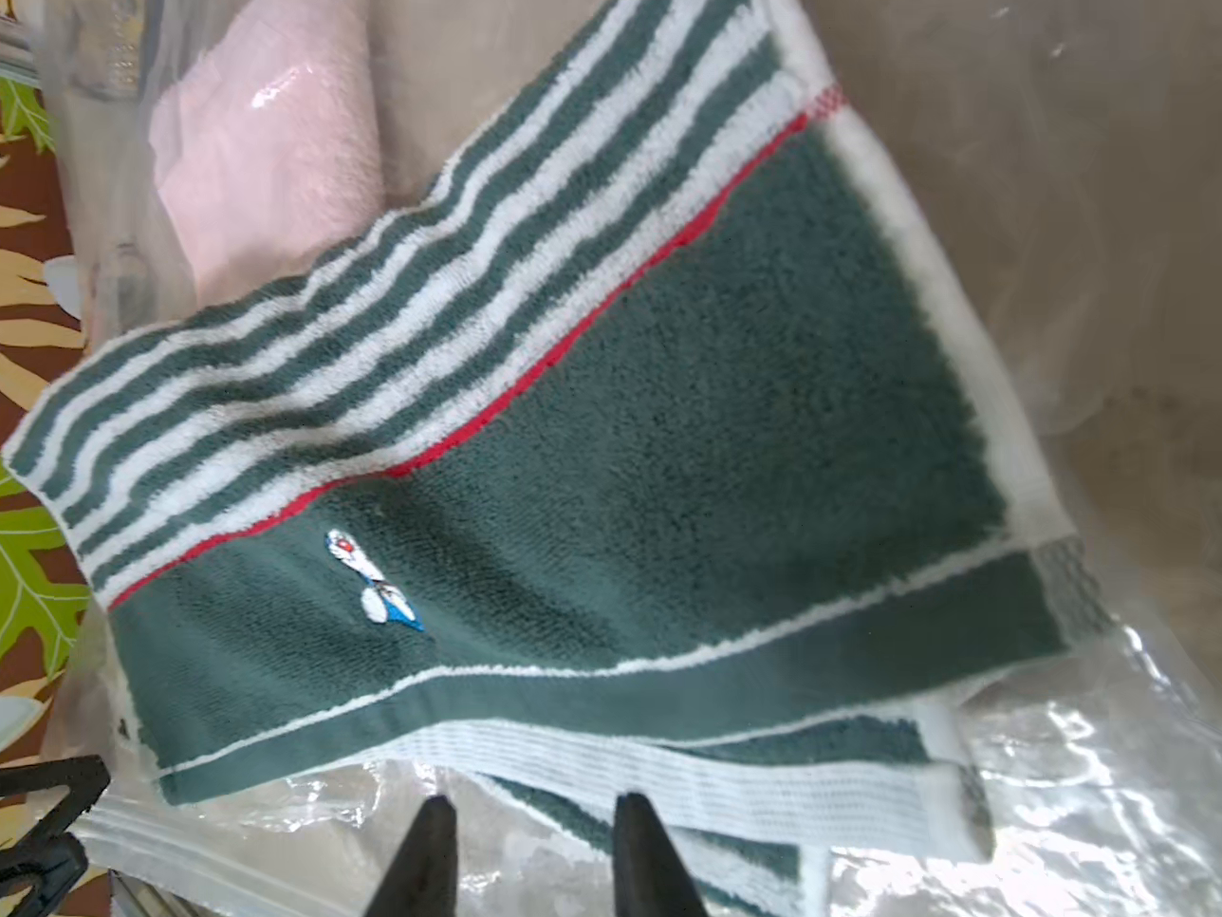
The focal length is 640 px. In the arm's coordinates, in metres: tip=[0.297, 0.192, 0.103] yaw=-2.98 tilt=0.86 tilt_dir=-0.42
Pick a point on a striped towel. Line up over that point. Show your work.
Striped towel: at (585, 501)
Going straight down, the gripper lands at: (713, 719)
Gap right in the image ≈ -0.027 m
Gap up in the image ≈ 0.042 m
Image right, in the arm's axes = (cos(yaw), sin(yaw)) = (cos(-2.98), sin(-2.98)) = (-0.987, -0.161)
Image up, in the arm's axes = (-sin(yaw), cos(yaw)) = (0.161, -0.987)
Move = gap right · image right + gap up · image up = -0.027 · (-0.987, -0.161) + 0.042 · (0.161, -0.987) = (0.033, -0.037) m
Target = tip + move = (0.297, 0.192) + (0.033, -0.037) = (0.330, 0.155) m
Length of the move = √(0.033² + (-0.037)²) = 0.050 m
Lined up before the move (within 0.02 m)? 0.050 ≥ 0.02, so no
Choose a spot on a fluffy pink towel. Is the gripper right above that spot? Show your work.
Fluffy pink towel: at (263, 125)
Going straight down, the gripper lands at: (713, 719)
Gap right in the image ≈ -0.197 m
Gap up in the image ≈ 0.173 m
Image right, in the arm's axes = (cos(yaw), sin(yaw)) = (cos(-2.98), sin(-2.98)) = (-0.987, -0.161)
Image up, in the arm's axes = (-sin(yaw), cos(yaw)) = (0.161, -0.987)
Move = gap right · image right + gap up · image up = -0.197 · (-0.987, -0.161) + 0.173 · (0.161, -0.987) = (0.222, -0.139) m
Target = tip + move = (0.297, 0.192) + (0.222, -0.139) = (0.519, 0.053) m
Length of the move = √(0.222² + (-0.139)²) = 0.262 m
Lined up (within 0.02 m)? 0.262 ≥ 0.02, so no
